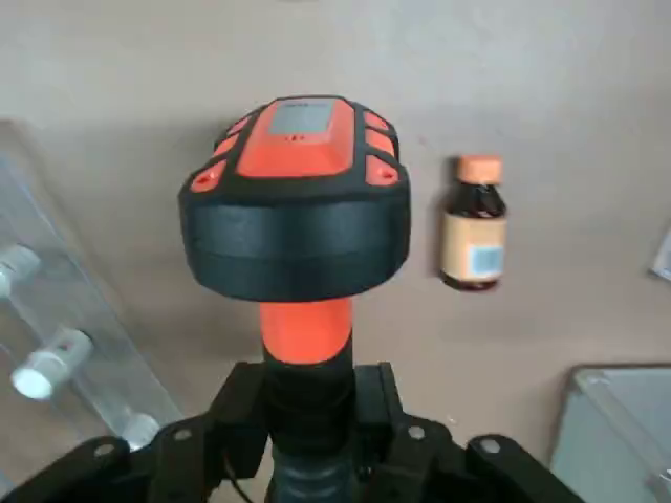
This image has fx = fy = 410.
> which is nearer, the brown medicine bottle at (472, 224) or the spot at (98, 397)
brown medicine bottle at (472, 224)
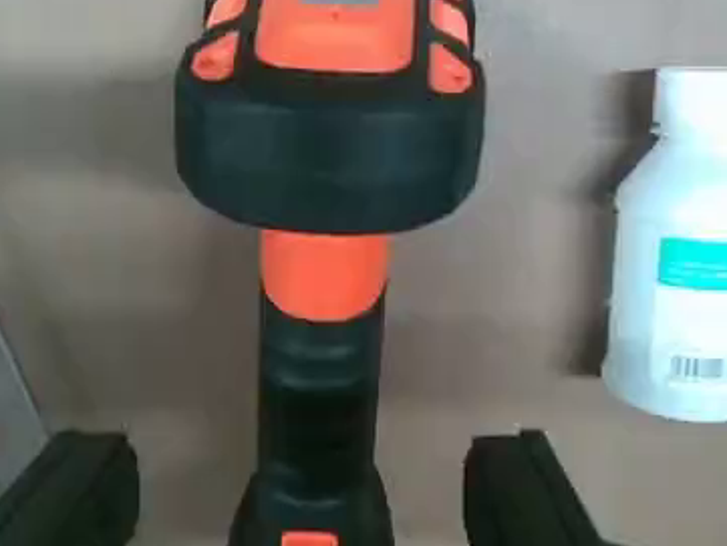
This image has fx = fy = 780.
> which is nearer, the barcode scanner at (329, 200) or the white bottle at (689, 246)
barcode scanner
